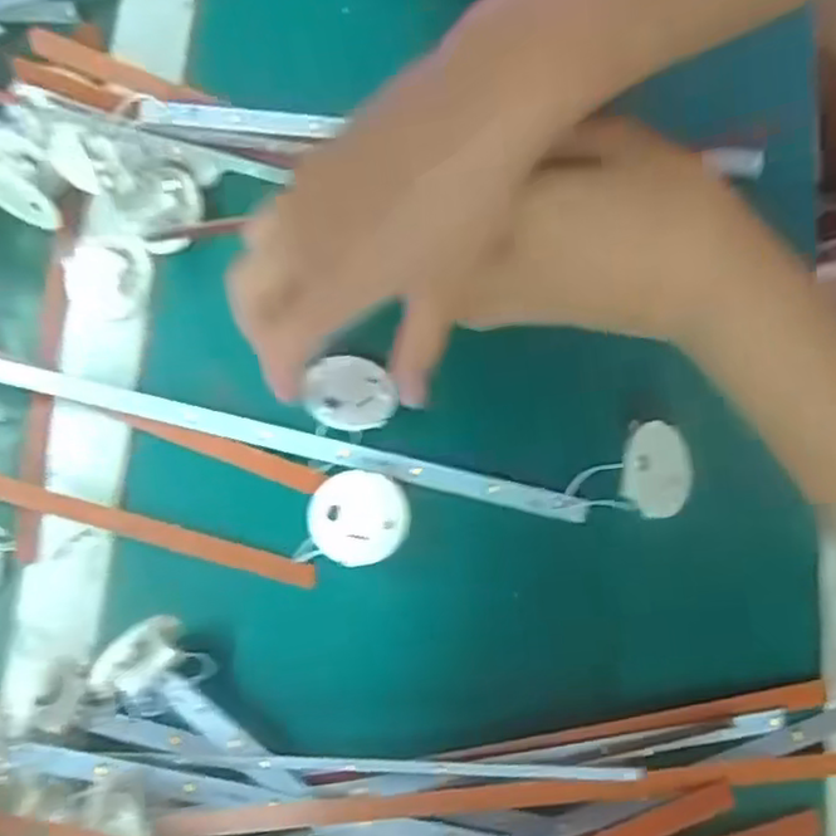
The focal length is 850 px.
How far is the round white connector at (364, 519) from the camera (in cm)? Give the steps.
Edges: (306, 519), (411, 519)
True size ≈ 4.4 cm
Apparent size = 411 − 306 = 105 px
Depth = focal length × true size ÷ apparent size = 850 × 4.4 ÷ 105 = 35.6 cm
